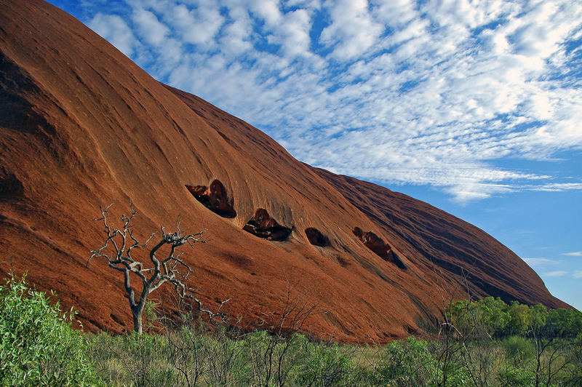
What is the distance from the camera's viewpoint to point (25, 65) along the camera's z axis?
19.8m

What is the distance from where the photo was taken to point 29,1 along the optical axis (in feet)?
85.6

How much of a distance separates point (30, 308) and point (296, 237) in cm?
2638

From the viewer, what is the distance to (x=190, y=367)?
6.35 m

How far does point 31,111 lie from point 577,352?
21.6 metres

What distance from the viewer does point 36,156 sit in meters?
16.2

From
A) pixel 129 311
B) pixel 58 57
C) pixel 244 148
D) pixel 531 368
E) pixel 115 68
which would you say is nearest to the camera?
pixel 531 368

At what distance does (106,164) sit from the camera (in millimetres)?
19062

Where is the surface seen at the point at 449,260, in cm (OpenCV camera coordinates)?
(2370, 997, 5484)

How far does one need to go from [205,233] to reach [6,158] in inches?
400

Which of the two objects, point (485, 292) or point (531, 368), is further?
point (485, 292)

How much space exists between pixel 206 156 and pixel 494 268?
47.7 meters

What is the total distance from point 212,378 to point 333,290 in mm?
17754

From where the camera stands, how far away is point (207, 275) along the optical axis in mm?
17469

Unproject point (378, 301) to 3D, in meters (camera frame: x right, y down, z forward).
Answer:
(6.28, 7.73, 26.22)

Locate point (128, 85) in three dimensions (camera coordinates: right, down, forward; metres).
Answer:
(-11.84, -7.87, 26.67)

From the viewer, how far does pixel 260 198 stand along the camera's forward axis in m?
30.6

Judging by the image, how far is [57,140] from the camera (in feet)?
56.4

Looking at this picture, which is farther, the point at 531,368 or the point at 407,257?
the point at 407,257

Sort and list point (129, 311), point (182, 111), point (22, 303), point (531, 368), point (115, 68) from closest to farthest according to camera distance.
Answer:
1. point (22, 303)
2. point (531, 368)
3. point (129, 311)
4. point (115, 68)
5. point (182, 111)

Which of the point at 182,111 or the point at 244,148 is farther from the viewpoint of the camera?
the point at 244,148

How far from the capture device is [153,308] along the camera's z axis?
13.0 m

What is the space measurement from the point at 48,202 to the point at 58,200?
1.42 feet
